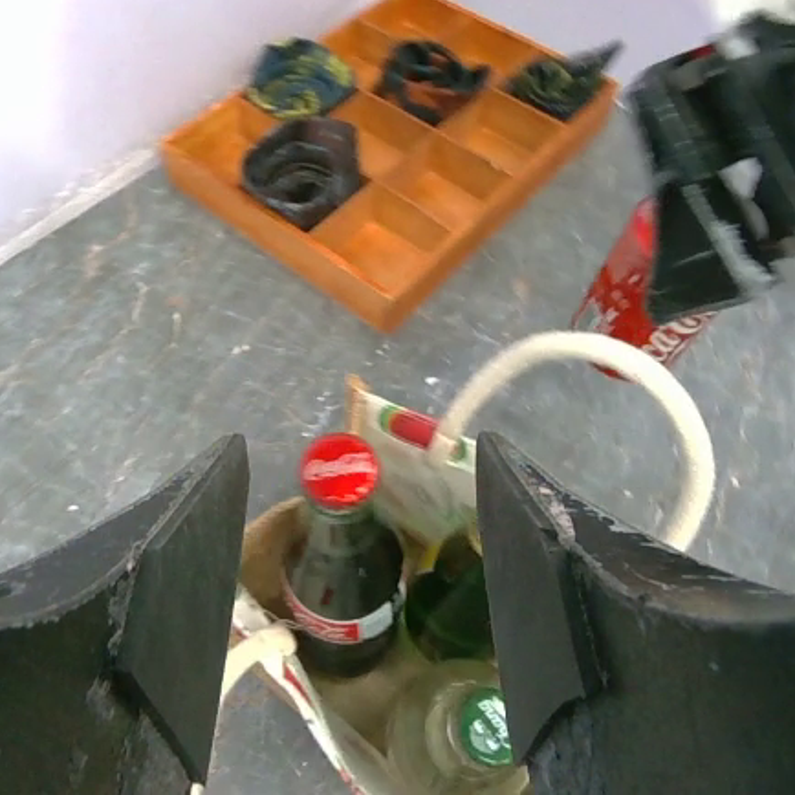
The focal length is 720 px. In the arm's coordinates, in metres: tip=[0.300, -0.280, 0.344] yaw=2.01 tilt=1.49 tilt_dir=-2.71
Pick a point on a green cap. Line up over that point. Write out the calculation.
Green cap: at (482, 711)
Spot straight below the gripper: (359, 707)
Gap right in the image ≈ 0.046 m
Gap up in the image ≈ -0.027 m
Image right, in the arm's axes = (cos(yaw), sin(yaw)) = (cos(2.01), sin(2.01)) = (-0.425, 0.905)
Image up, in the arm's axes = (-sin(yaw), cos(yaw)) = (-0.905, -0.425)
Move = gap right × image right + gap up × image up = 0.046 × (-0.425, 0.905) + (-0.027) × (-0.905, -0.425) = (0.005, 0.053) m
Goal = tip + move = (0.300, -0.280) + (0.005, 0.053) = (0.305, -0.227) m
Length of the move = √(0.005² + 0.053²) = 0.053 m
Already lined up (within 0.02 m)? 0.053 ≥ 0.02, so no
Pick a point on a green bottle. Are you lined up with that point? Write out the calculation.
Green bottle: at (446, 610)
Spot straight below the gripper: (359, 707)
Gap right in the image ≈ 0.043 m
Gap up in the image ≈ 0.027 m
Image right, in the arm's axes = (cos(yaw), sin(yaw)) = (cos(2.01), sin(2.01)) = (-0.425, 0.905)
Image up, in the arm's axes = (-sin(yaw), cos(yaw)) = (-0.905, -0.425)
Move = gap right × image right + gap up × image up = 0.043 × (-0.425, 0.905) + 0.027 × (-0.905, -0.425) = (-0.043, 0.027) m
Goal = tip + move = (0.300, -0.280) + (-0.043, 0.027) = (0.257, -0.253) m
Length of the move = √((-0.043)² + 0.027²) = 0.051 m
Lined up (within 0.02 m)? 0.051 ≥ 0.02, so no
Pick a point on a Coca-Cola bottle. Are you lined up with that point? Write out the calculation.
Coca-Cola bottle: at (345, 588)
Spot straight below the gripper: (359, 707)
Gap right in the image ≈ -0.006 m
Gap up in the image ≈ 0.018 m
Image right, in the arm's axes = (cos(yaw), sin(yaw)) = (cos(2.01), sin(2.01)) = (-0.425, 0.905)
Image up, in the arm's axes = (-sin(yaw), cos(yaw)) = (-0.905, -0.425)
Move = gap right × image right + gap up × image up = -0.006 × (-0.425, 0.905) + 0.018 × (-0.905, -0.425) = (-0.014, -0.013) m
Goal = tip + move = (0.300, -0.280) + (-0.014, -0.013) = (0.286, -0.293) m
Length of the move = √((-0.014)² + (-0.013)²) = 0.019 m
Lined up (within 0.02 m)? 0.019 < 0.02, so yes
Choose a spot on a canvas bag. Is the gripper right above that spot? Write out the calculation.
Canvas bag: at (425, 455)
Spot straight below the gripper: (359, 707)
Gap right in the image ≈ 0.034 m
Gap up in the image ≈ 0.099 m
Image right, in the arm's axes = (cos(yaw), sin(yaw)) = (cos(2.01), sin(2.01)) = (-0.425, 0.905)
Image up, in the arm's axes = (-sin(yaw), cos(yaw)) = (-0.905, -0.425)
Move = gap right × image right + gap up × image up = 0.034 × (-0.425, 0.905) + 0.099 × (-0.905, -0.425) = (-0.104, -0.011) m
Goal = tip + move = (0.300, -0.280) + (-0.104, -0.011) = (0.196, -0.291) m
Length of the move = √((-0.104)² + (-0.011)²) = 0.105 m
Lined up (within 0.02 m)? 0.105 ≥ 0.02, so no
